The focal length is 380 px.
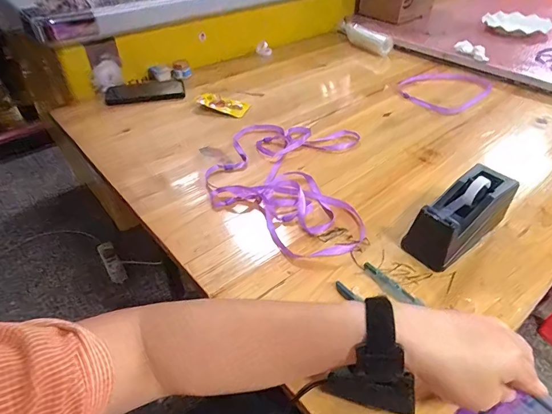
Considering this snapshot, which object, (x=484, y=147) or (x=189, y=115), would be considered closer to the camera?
(x=484, y=147)

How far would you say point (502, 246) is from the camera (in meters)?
0.481

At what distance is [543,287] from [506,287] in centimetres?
4.5

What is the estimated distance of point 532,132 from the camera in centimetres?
70.9

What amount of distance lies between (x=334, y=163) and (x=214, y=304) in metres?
0.357

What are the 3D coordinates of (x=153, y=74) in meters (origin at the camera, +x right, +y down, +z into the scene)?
(-0.295, -0.317, 0.899)

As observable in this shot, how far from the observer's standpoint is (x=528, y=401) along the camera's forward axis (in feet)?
2.710

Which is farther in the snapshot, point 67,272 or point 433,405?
point 67,272

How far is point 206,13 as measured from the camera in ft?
3.090

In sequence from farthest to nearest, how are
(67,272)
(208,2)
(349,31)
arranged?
(67,272), (349,31), (208,2)

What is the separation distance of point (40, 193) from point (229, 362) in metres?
2.215

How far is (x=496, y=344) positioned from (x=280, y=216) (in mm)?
297

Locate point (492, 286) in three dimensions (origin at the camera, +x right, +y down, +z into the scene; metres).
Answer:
(0.250, 0.092, 0.433)

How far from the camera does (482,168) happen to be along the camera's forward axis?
1.637 feet

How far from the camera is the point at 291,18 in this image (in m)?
1.142

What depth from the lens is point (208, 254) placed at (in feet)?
1.529

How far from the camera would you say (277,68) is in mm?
1016

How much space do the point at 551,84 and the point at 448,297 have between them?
708 mm

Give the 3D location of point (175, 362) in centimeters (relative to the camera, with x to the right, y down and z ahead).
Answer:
(-8.5, 13.2, 31.8)

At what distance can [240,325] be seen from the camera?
30.5cm

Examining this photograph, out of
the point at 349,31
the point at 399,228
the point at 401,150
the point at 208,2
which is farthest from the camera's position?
the point at 349,31

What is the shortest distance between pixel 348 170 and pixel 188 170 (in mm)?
260
